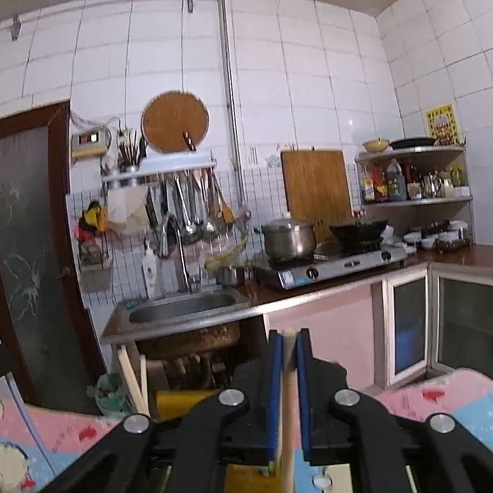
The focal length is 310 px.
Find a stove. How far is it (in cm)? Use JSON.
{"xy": [281, 274], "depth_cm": 124.6}
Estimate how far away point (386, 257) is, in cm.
145.4
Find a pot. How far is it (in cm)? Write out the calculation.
Position in the image: (289, 238)
Opposite edges: (264, 244), (313, 232)
Apparent size = √((313 − 264)² + (244 − 232)²) = 50 px
Actual size ≈ 23.3 cm
Depth = focal length × actual size / apparent size = 310 × 23.3 / 50 = 144.5 cm
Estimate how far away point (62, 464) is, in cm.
29.6
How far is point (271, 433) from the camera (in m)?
0.068
